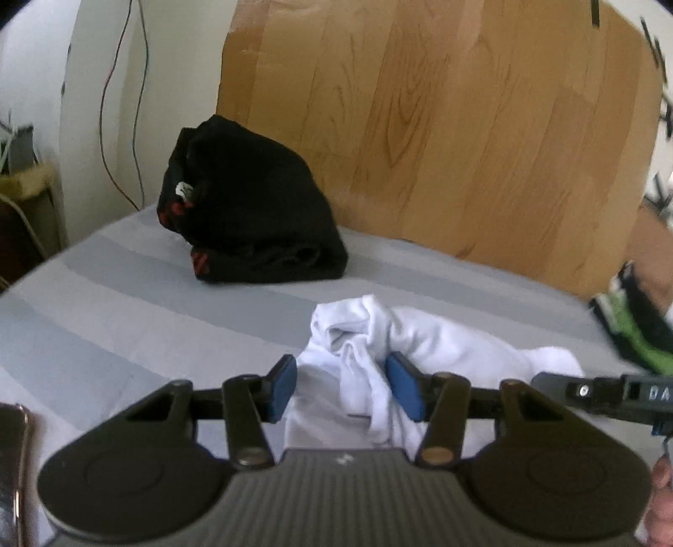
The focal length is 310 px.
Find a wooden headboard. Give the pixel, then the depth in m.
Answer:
(462,126), 0.385 m

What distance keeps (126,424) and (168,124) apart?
1.682ft

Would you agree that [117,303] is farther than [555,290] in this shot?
No

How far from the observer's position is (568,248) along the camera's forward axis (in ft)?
1.48

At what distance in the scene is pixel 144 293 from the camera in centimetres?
21.9

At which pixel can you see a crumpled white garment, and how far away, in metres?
(404,341), 0.139 metres

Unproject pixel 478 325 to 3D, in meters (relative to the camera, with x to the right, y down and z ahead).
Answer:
(0.140, 0.039, 0.298)

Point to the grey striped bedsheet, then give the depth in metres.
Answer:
(125, 294), 0.211 metres

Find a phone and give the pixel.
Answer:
(13,463)

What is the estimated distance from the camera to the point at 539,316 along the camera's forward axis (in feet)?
1.15

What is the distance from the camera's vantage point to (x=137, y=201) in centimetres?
46.8

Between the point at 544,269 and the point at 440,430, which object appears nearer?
the point at 440,430

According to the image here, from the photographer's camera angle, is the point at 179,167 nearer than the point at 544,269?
Yes

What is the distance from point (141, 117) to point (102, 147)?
86 millimetres

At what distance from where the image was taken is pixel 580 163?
14.82 inches

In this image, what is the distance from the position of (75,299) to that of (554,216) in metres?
0.64

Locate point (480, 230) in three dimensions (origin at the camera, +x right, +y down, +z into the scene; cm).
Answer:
(22.0, -9.2, 46.1)

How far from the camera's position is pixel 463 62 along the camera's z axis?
333mm

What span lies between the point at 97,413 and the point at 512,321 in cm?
38.8

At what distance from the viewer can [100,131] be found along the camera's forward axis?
1.163 feet

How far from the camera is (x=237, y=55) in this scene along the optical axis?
13.66 inches
